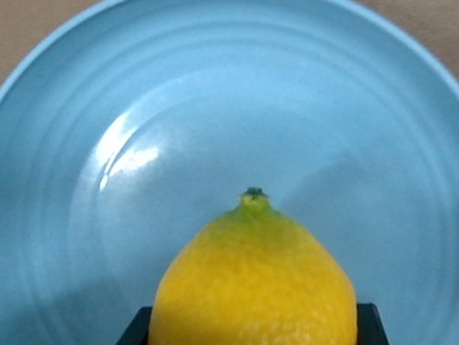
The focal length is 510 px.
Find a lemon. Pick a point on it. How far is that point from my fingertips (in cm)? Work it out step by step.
Where the fingertips would meet: at (257, 324), depth: about 16.4 cm
Lemon: at (254, 331), depth: about 11.1 cm
Forward = object depth - fingertip depth = 11.1 - 16.4 = -5.3 cm
Right of the fingertips: about 0.3 cm
Down from the fingertips: about -1.8 cm
Total distance = sqrt(forward^2 + right^2 + down^2) = sqrt((-5.3)^2 + 0.3^2 + (-1.8)^2) = 5.6 cm
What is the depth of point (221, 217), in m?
0.139
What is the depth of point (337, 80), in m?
0.177
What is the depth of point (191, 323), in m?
0.115
